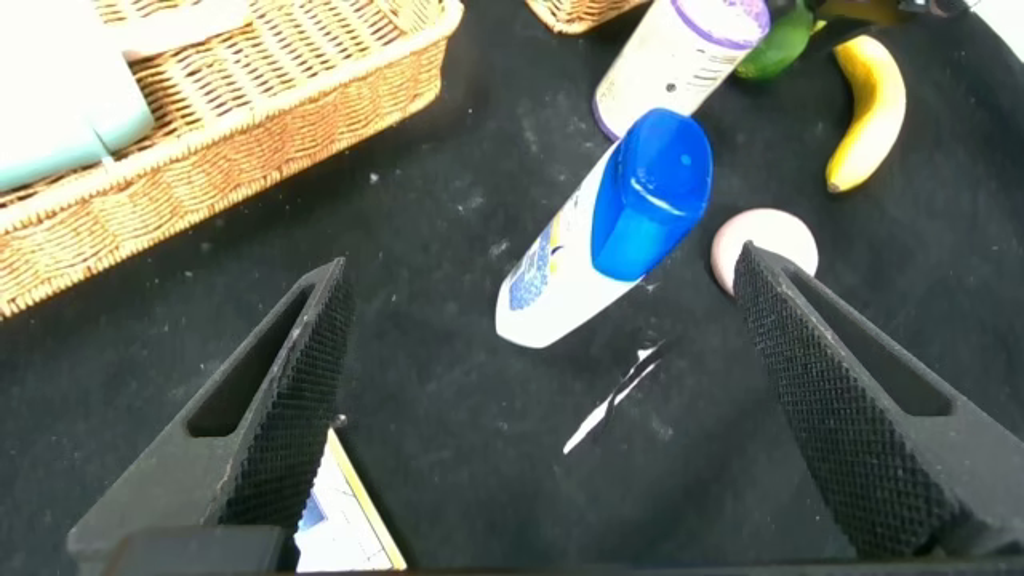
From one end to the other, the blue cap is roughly 60 millimeters.
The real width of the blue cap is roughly 35 millimeters.
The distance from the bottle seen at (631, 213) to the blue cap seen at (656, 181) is 13 millimeters.
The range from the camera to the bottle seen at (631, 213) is 171 millimeters.
